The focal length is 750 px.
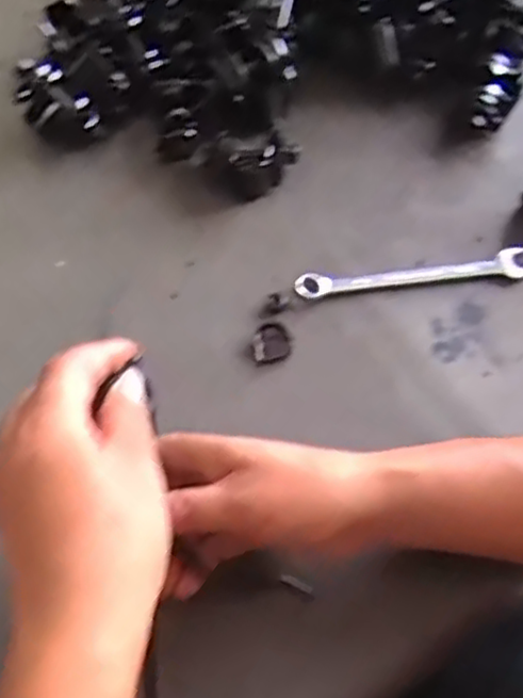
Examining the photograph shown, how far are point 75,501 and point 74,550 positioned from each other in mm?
19

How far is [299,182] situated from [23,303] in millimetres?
220

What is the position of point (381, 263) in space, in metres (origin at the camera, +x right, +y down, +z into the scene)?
(0.087, -0.060, 0.554)

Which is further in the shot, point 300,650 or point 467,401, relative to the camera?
point 467,401

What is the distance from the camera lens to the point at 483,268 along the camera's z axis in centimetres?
54.0

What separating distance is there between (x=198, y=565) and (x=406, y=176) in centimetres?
33.9

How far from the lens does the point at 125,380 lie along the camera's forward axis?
362 millimetres

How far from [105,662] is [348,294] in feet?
1.068

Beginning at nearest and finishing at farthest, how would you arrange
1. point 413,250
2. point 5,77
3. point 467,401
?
1. point 467,401
2. point 413,250
3. point 5,77

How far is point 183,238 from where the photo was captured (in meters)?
0.563

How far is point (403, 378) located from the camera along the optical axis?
0.506 meters

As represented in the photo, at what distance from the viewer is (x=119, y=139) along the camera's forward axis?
60.0 cm

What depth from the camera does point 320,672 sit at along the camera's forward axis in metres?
0.428

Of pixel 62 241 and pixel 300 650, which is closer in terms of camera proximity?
pixel 300 650

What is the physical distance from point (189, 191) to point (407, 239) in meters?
0.168

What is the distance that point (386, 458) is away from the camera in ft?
1.321

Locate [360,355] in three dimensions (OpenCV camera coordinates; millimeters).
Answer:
(67, 5, 512)

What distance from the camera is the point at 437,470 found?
0.392m

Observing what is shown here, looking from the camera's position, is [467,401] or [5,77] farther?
[5,77]

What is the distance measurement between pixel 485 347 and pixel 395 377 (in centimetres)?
6.6

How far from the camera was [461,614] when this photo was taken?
450 millimetres

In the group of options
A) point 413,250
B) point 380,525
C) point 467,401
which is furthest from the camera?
point 413,250

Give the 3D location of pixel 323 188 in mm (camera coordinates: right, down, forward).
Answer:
(47, -119, 582)
